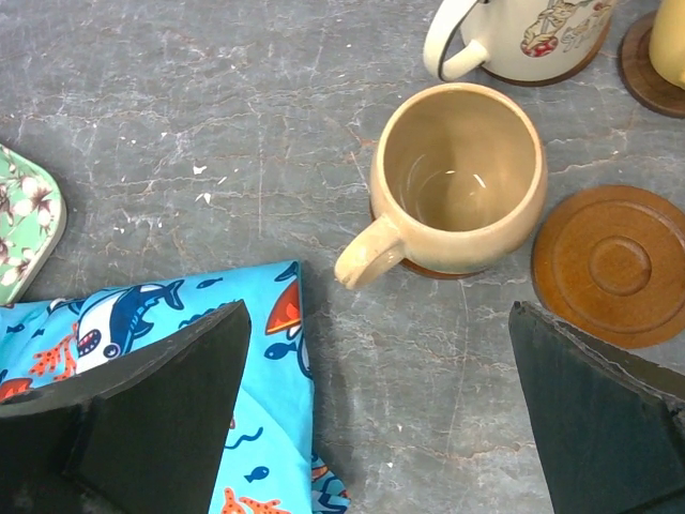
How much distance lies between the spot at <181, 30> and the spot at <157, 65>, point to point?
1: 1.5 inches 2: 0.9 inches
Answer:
1
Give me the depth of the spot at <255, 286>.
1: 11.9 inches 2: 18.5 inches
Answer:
1
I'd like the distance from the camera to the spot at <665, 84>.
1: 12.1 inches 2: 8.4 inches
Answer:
1
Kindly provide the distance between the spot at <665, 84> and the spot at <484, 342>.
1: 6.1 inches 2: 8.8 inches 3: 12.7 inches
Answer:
2
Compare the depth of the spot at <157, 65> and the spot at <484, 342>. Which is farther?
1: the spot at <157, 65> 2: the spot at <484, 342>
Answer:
1
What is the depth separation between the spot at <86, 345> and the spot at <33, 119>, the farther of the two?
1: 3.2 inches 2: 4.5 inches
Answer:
2
